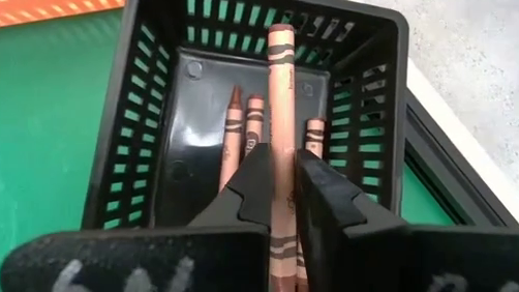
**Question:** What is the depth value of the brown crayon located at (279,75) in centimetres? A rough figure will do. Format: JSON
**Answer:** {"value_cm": 11}

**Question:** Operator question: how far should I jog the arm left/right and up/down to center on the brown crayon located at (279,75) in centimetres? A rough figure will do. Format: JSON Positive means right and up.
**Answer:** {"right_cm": 0, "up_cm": 3}

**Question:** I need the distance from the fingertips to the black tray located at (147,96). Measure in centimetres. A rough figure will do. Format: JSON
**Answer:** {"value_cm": 7}

